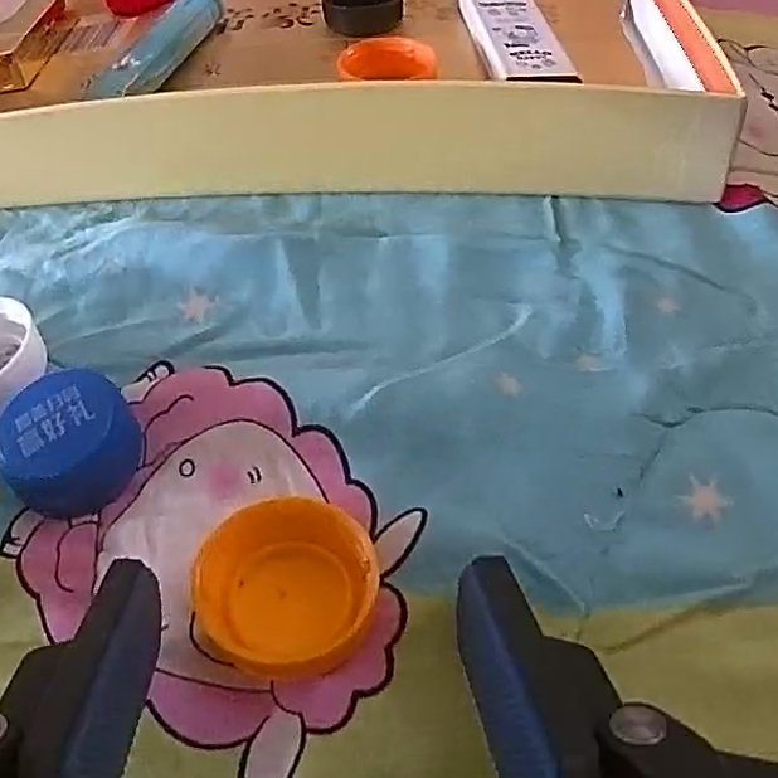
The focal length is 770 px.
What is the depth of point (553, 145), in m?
0.183
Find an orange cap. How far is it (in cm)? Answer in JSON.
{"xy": [283, 579], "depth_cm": 12.8}
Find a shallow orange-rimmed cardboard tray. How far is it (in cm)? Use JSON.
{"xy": [661, 136], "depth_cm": 17.5}
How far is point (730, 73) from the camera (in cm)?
17.1
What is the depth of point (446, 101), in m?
0.178
